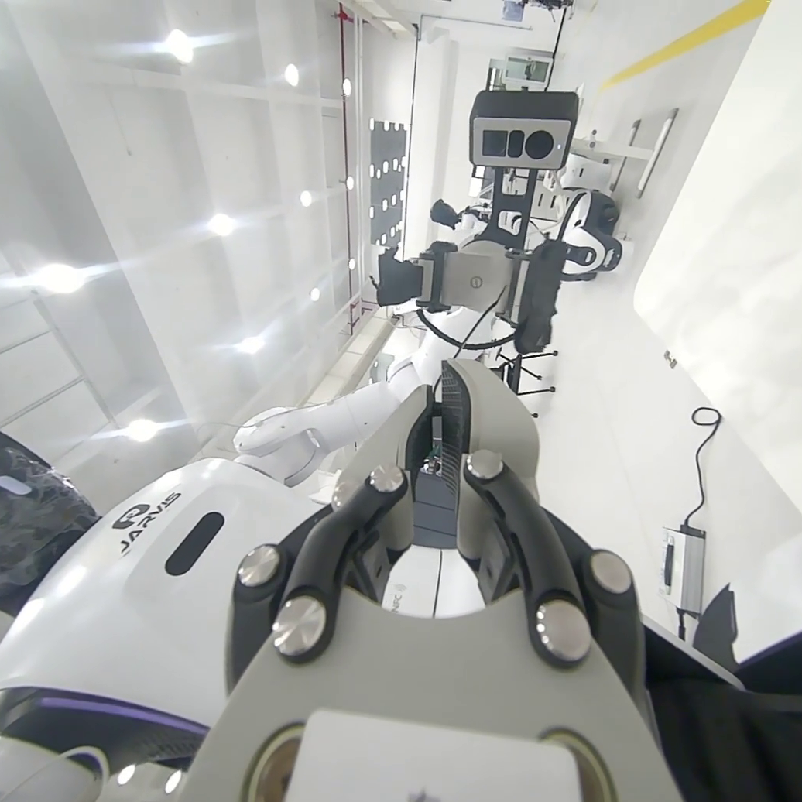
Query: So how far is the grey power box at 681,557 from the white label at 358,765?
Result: I get 154.9 cm.
